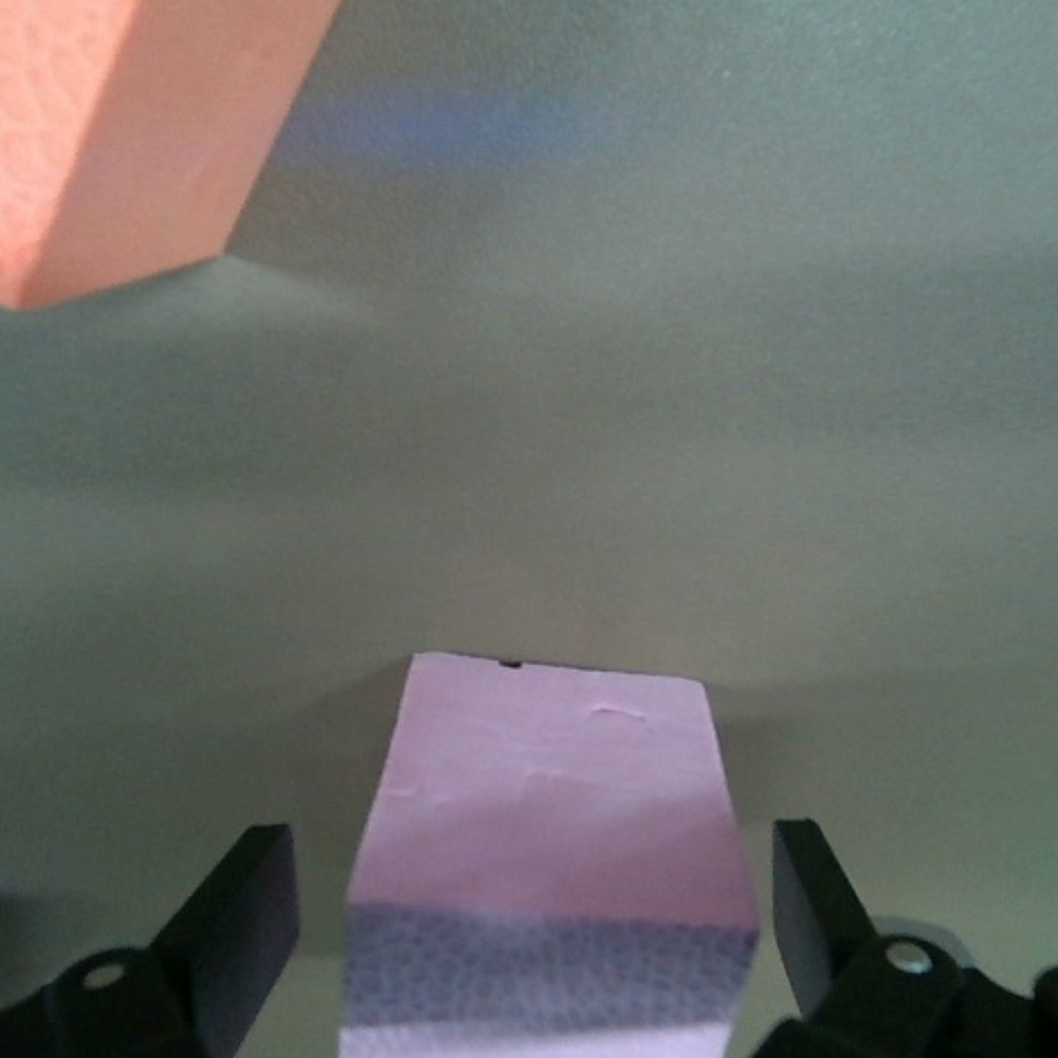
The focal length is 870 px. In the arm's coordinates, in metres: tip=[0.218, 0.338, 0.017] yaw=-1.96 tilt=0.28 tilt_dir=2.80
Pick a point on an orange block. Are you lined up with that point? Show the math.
Orange block: pixel (73, 131)
Going straight down, the gripper lands at: (540, 773)
Offset right in the image ≈ -0.037 m
Offset up in the image ≈ 0.121 m
Image right, in the arm's axes = (cos(yaw), sin(yaw)) = (cos(-1.96), sin(-1.96)) = (-0.379, -0.925)
Image up, in the arm's axes = (-sin(yaw), cos(yaw)) = (0.925, -0.379)
Move = offset right × image right + offset up × image up = -0.037 × (-0.379, -0.925) + 0.121 × (0.925, -0.379) = (0.126, -0.012) m
New position = tip + move = (0.218, 0.338) + (0.126, -0.012) = (0.344, 0.326) m
Distance to move = √(0.126² + (-0.012)²) = 0.127 m
Lined up (within 0.02 m)? 0.127 ≥ 0.02, so no
